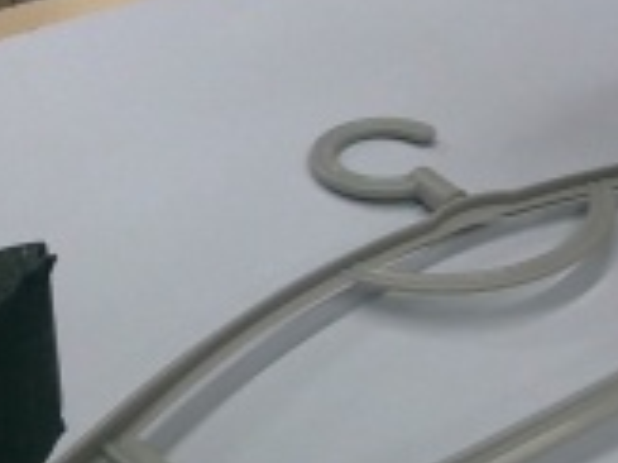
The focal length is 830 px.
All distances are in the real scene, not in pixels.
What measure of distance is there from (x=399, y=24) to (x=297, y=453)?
316mm

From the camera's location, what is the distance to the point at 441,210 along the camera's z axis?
317mm

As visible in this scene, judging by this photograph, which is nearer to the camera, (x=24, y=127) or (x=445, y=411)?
(x=445, y=411)

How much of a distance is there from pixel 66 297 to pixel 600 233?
19.8 centimetres

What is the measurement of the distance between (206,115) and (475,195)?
0.469ft

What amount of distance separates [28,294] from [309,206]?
24.9 cm

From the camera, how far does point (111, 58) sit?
44.4cm

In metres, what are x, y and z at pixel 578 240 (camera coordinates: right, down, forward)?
(0.099, 0.003, 0.305)

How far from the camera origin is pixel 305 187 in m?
0.348

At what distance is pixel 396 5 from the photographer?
0.511m

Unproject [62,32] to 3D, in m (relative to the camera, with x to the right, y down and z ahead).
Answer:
(-0.142, -0.115, 0.473)

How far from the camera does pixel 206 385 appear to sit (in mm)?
257

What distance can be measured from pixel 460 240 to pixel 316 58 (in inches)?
6.74

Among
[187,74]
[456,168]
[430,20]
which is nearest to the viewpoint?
[456,168]

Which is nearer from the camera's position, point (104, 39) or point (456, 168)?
point (456, 168)

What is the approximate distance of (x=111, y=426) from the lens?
0.749ft

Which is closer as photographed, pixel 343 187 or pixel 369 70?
pixel 343 187

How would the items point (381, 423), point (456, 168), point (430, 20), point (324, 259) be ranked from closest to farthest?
point (381, 423) < point (324, 259) < point (456, 168) < point (430, 20)

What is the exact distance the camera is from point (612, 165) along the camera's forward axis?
0.366 metres

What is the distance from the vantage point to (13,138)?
1.237ft

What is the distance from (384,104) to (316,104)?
0.034m

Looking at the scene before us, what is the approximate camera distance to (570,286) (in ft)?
0.977

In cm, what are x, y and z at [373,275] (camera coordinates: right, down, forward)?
(2.2, 1.5, 28.8)
